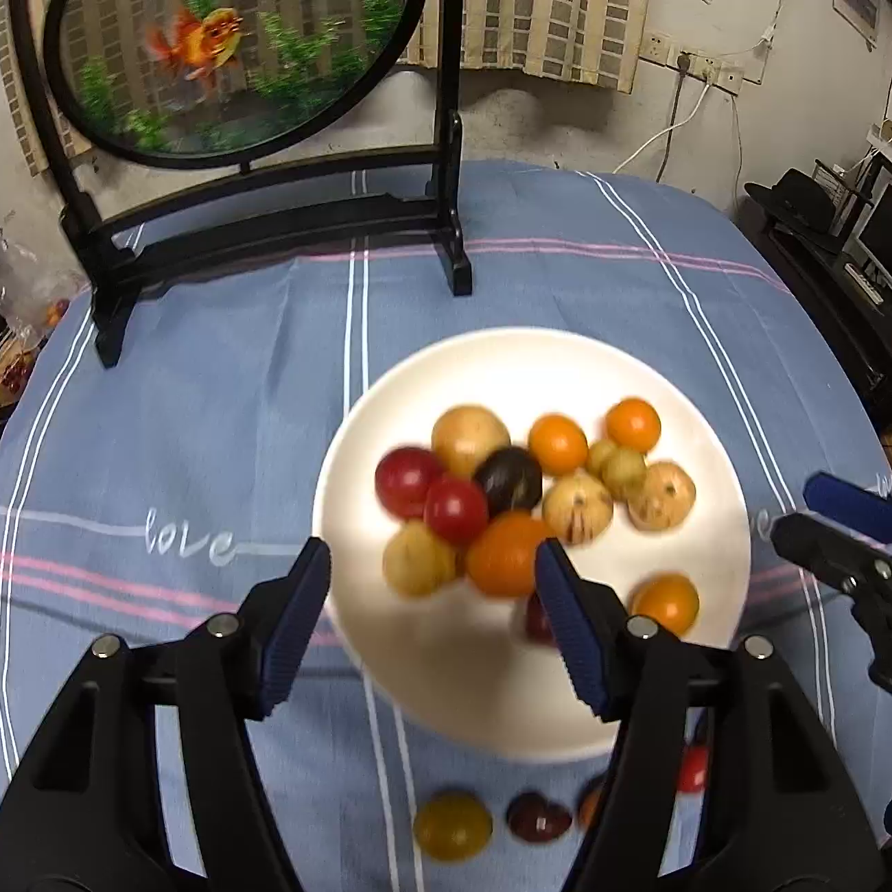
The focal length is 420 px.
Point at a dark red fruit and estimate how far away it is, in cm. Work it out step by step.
Location: (405, 472)
Edges: (389, 512), (420, 448)
Size in pixels = sqrt((420 - 389)^2 + (512 - 448)^2) = 71 px
Physical size: about 3.6 cm
Distance = focal length * physical size / size in pixels = 420 * 3.6 / 71 = 21.3 cm
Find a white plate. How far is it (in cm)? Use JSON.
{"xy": [448, 654], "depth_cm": 19.3}
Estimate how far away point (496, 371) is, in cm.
27.2
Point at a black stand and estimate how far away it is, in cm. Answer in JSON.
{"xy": [123, 276], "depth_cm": 31.3}
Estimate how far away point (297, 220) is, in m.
0.329
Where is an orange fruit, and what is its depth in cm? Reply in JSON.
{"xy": [630, 423], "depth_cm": 23.2}
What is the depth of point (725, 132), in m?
0.702
